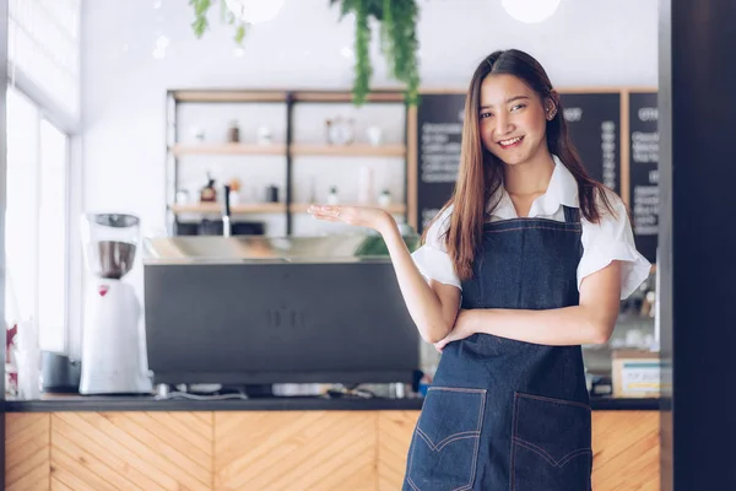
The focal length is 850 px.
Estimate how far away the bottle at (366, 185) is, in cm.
465.6
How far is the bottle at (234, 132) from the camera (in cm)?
468.4
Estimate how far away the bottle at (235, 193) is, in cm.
468.4
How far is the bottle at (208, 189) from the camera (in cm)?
462.5
